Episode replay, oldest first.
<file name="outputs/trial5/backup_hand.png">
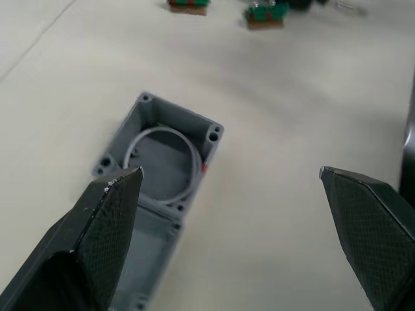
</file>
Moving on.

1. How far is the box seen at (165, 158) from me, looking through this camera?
about 8.7 inches
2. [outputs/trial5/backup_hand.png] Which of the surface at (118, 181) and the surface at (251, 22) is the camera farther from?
the surface at (251, 22)
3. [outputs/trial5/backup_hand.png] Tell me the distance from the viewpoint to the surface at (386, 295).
about 2.5 inches
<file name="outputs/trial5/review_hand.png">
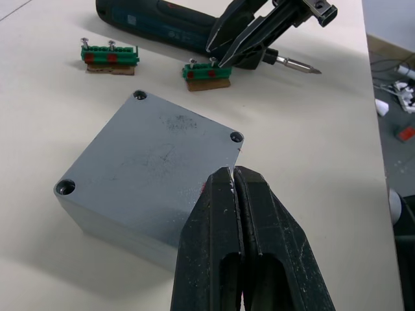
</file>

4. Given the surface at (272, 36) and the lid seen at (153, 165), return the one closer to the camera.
the lid seen at (153, 165)
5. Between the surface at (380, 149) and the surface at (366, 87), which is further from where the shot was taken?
the surface at (366, 87)
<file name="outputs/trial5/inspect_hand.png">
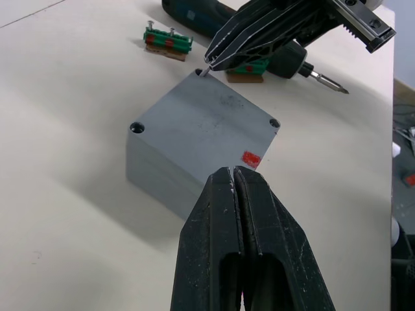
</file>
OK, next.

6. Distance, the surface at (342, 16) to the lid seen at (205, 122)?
about 4.2 inches
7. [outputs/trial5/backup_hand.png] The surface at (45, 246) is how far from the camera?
about 2.2 inches
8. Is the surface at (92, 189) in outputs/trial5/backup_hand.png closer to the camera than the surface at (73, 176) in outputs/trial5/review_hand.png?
yes
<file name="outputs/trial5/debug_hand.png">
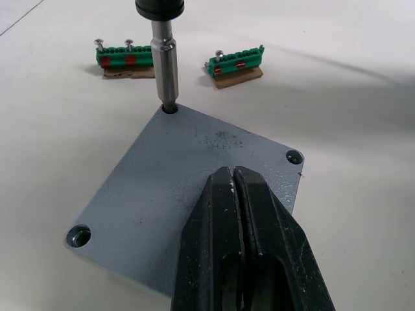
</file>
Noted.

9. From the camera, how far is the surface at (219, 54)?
about 7.8 inches
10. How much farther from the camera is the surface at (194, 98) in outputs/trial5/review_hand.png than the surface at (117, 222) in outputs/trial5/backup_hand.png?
6.3 inches
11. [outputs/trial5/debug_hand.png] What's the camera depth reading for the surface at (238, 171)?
about 3.8 inches
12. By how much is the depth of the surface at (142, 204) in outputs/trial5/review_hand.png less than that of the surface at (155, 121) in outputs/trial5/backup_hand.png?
4.3 inches
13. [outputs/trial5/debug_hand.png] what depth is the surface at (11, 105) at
about 6.9 inches
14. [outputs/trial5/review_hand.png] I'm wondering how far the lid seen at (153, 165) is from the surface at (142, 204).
about 0.9 inches
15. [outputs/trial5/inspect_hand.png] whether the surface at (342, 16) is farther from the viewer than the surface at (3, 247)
yes
